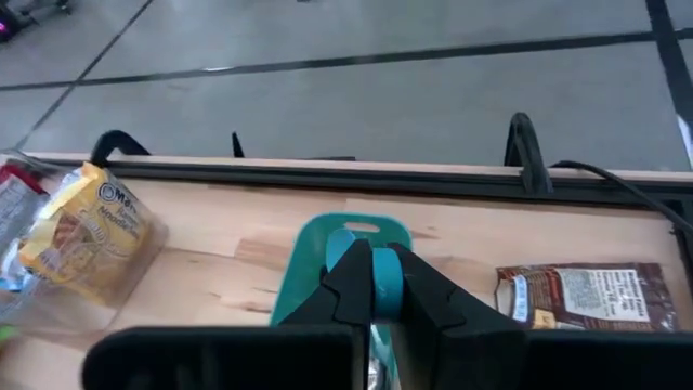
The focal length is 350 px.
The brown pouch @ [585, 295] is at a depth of 28 cm.
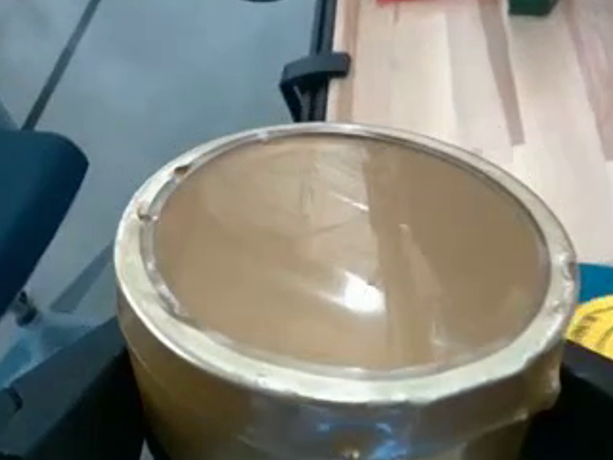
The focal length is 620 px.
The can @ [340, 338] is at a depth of 7 cm.
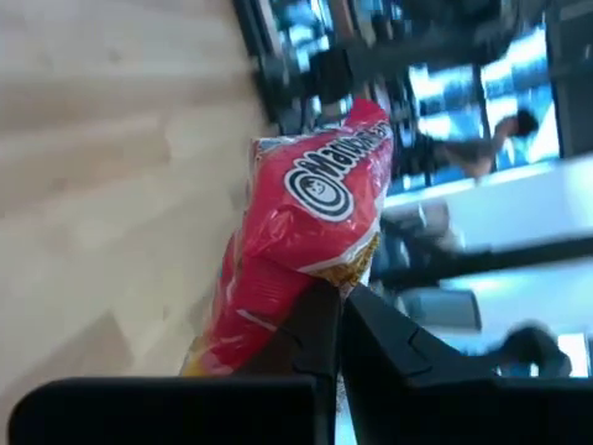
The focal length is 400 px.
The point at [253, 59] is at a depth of 66 cm.
